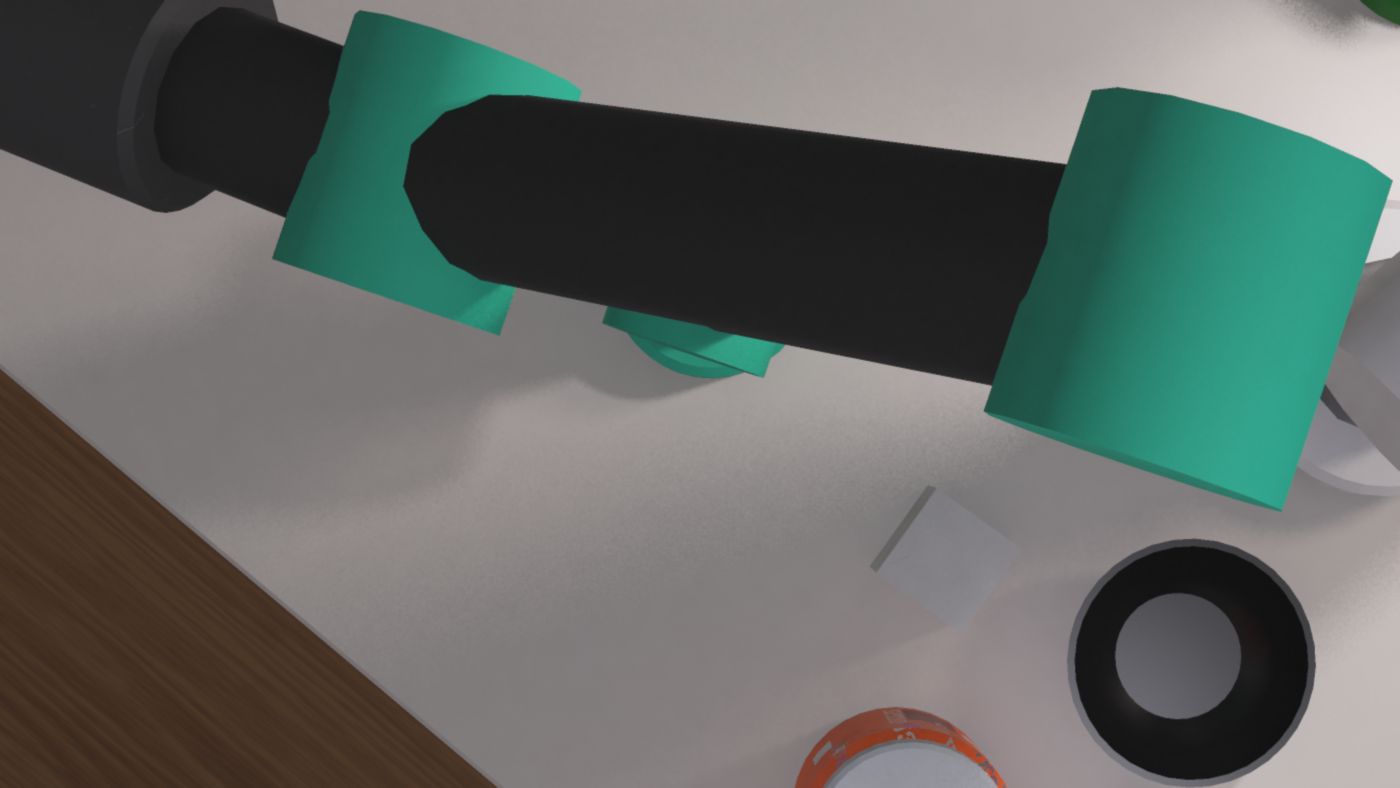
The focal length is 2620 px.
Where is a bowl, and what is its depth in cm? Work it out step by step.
Pixel: (1191, 663)
Endpoints: (1136, 773), (1247, 552)
Size in the image = √((1247 - 1136)² + (773 - 552)²) = 247 px
Physical size ≈ 10.0 cm
Distance from the camera = focal length · physical size / size in the image = 2620 · 10.0 / 247 = 106.1 cm
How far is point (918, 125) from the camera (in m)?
1.087
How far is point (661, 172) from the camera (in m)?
0.596
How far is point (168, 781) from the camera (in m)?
1.892
